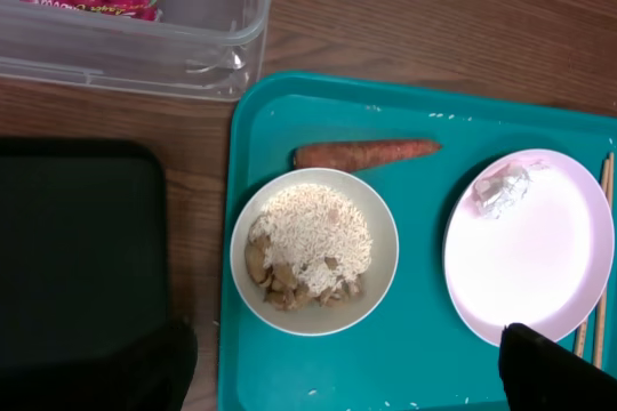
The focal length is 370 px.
When the tray @ (408, 360) and the bowl @ (314, 321) are compared by camera distance, the farther is the tray.
